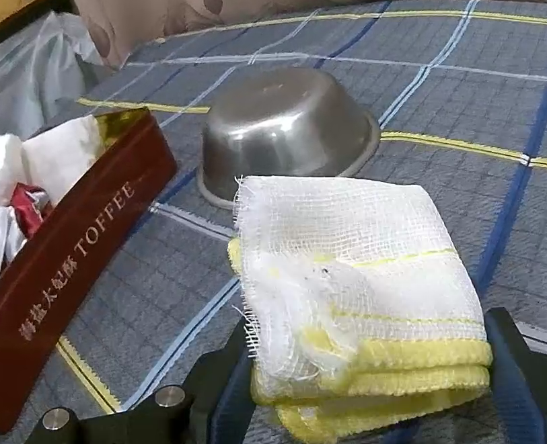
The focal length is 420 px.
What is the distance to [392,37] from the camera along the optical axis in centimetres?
37.1

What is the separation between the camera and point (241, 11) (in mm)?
584

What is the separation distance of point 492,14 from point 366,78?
163 mm

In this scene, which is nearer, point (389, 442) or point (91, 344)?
point (389, 442)

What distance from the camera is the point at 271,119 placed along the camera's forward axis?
23.0cm

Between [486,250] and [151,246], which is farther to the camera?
[151,246]

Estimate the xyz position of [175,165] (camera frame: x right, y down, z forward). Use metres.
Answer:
(-0.075, -0.041, 0.305)

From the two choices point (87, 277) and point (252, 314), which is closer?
point (252, 314)

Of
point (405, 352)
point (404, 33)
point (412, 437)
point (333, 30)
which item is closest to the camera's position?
point (405, 352)

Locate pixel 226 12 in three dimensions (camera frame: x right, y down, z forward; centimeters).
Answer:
(-9.1, -33.1, 60.6)

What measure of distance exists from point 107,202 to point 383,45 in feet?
0.94

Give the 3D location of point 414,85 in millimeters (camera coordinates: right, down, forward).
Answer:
(104, -104, 289)

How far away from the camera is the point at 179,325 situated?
19.0 cm

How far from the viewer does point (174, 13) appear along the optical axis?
2.262 ft

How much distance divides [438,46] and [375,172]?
0.19 meters

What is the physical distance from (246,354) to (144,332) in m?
0.12

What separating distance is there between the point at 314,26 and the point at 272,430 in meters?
0.45

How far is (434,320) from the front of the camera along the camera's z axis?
0.09 m

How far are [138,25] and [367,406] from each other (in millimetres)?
780

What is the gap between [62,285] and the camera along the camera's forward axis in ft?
0.72

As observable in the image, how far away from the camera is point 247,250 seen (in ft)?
0.36

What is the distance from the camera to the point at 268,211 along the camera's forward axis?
112 millimetres

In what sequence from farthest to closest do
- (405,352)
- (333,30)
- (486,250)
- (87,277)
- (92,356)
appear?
1. (333,30)
2. (87,277)
3. (92,356)
4. (486,250)
5. (405,352)
